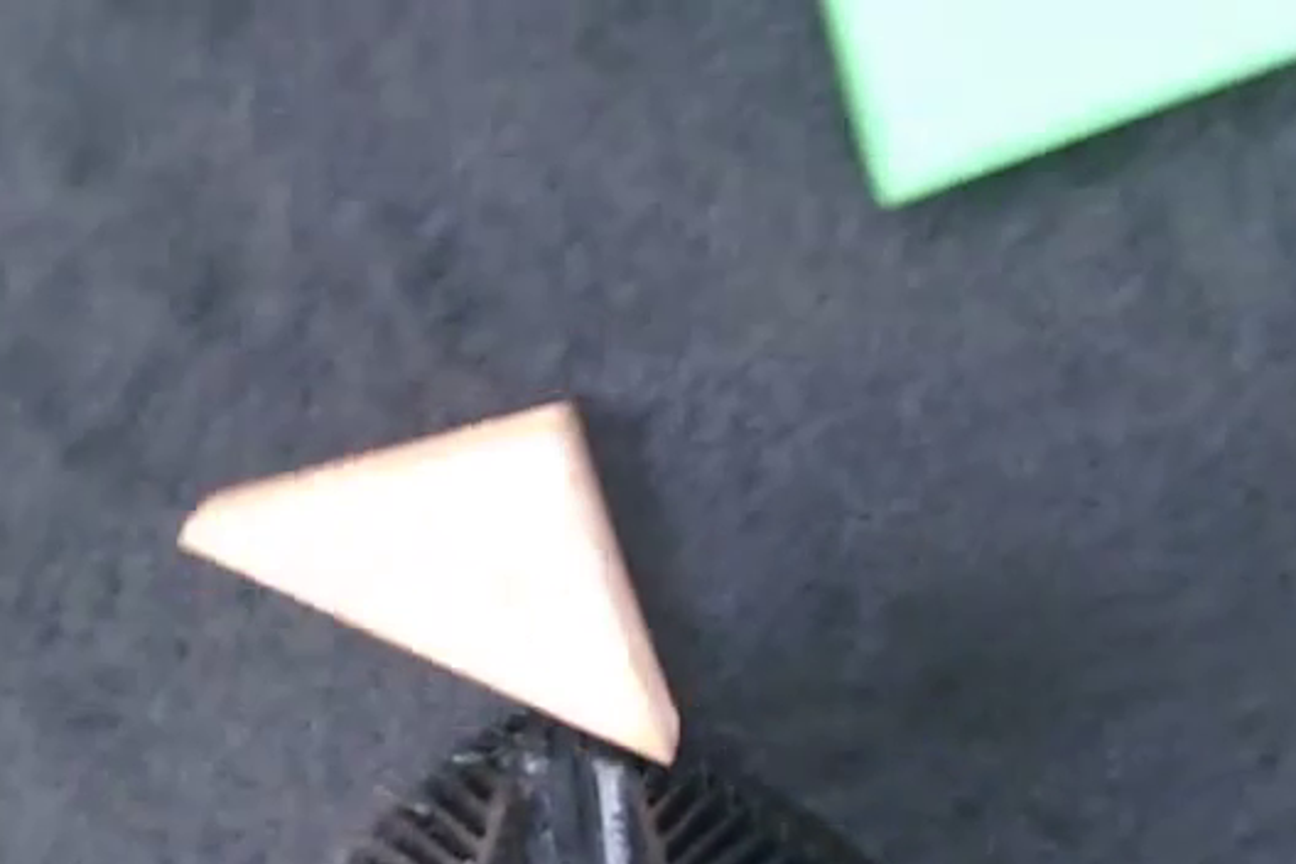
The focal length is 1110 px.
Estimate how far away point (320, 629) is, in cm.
10.6
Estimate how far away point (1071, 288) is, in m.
0.09
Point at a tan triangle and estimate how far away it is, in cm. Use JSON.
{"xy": [455, 565], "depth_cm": 9.4}
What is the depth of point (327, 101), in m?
0.08
